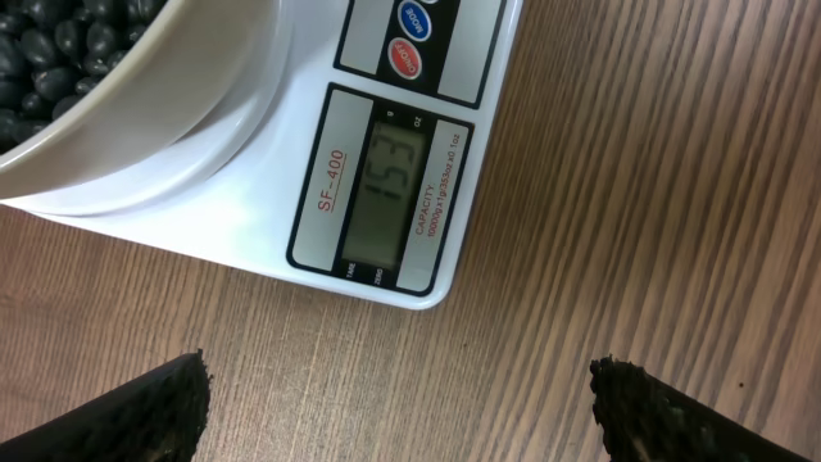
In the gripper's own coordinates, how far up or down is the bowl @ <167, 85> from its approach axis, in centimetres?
6.2 cm up
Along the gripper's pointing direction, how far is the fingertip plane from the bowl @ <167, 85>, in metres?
Approx. 0.014 m
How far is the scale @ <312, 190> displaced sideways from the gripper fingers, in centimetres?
3.5 cm left
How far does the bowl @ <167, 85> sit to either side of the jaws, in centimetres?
4.7 cm left
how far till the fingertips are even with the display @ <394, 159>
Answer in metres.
Approx. 0.079 m
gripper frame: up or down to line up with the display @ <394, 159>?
Up
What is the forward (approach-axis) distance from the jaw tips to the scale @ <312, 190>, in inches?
Approx. 2.8 in
